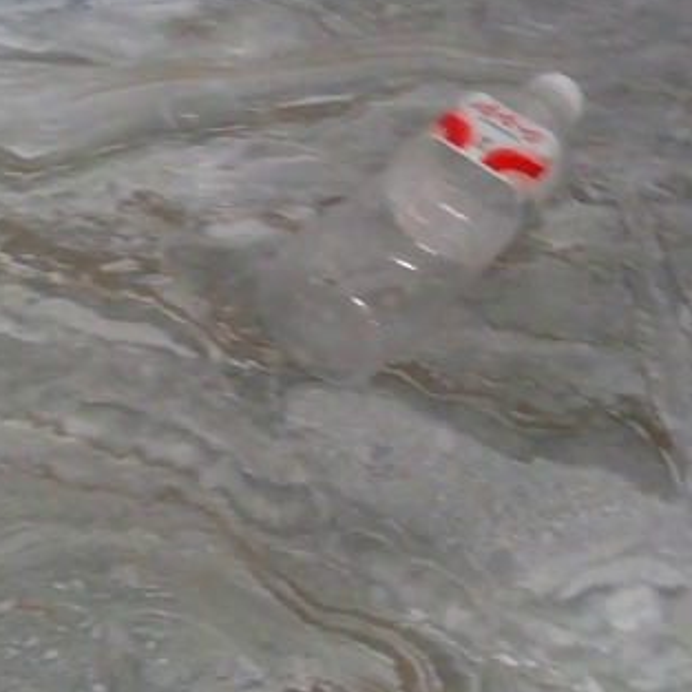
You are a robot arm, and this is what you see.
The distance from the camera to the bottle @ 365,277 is 37.9 centimeters.
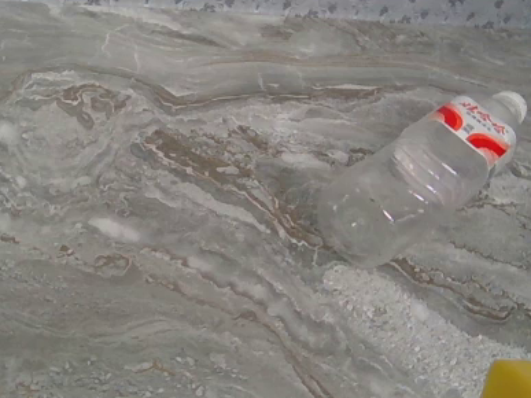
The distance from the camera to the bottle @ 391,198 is 31.4 centimeters.
